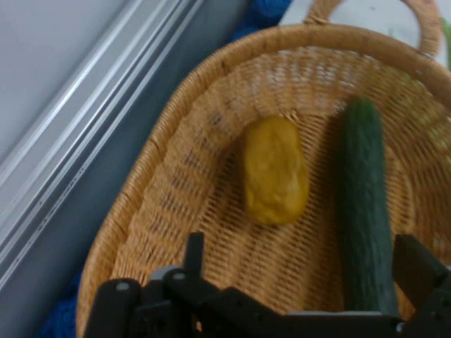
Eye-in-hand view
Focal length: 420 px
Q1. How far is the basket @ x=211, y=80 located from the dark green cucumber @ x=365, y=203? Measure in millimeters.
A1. 160

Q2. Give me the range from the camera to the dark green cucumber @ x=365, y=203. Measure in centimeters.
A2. 33.1

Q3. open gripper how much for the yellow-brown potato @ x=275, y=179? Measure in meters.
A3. 0.053

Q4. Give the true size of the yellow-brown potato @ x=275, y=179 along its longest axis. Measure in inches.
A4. 3.5

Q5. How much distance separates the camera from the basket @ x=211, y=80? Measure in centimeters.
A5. 35.9

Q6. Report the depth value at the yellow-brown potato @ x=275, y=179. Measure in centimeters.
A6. 32.9

